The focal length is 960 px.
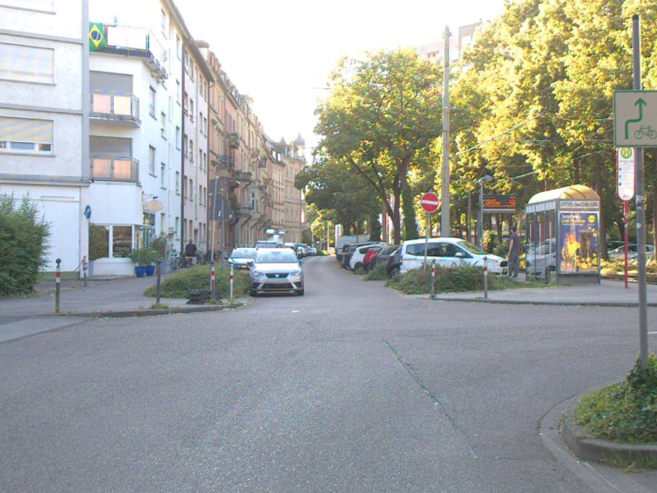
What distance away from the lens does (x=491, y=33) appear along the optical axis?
254 feet

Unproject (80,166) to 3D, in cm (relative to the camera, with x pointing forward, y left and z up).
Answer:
(4171, 1076, 328)

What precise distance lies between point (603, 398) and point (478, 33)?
242 feet

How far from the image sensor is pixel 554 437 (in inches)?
296

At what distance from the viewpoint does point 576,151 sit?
57720 millimetres

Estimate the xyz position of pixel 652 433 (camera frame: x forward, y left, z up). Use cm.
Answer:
(681, -228, -126)

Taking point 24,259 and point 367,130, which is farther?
point 367,130

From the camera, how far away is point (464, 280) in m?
28.9

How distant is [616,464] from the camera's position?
21.9 feet

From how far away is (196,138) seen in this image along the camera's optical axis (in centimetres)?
7312

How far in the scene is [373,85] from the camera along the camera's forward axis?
50812 mm

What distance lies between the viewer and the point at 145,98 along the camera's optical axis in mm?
48649

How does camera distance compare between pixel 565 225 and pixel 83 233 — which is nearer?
pixel 565 225

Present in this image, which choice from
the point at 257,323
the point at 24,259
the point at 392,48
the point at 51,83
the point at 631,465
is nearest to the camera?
the point at 631,465

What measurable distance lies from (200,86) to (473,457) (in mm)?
71489

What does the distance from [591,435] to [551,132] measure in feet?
159

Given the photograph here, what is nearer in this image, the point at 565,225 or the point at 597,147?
the point at 565,225

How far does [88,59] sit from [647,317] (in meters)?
30.6

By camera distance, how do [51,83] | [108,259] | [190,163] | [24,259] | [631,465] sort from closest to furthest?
1. [631,465]
2. [24,259]
3. [51,83]
4. [108,259]
5. [190,163]

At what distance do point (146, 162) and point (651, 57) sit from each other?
24.7 m

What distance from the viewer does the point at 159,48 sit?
165ft

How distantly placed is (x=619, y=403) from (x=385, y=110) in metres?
42.8

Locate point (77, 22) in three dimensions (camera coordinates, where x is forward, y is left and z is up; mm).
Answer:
(41694, 10914, 9277)
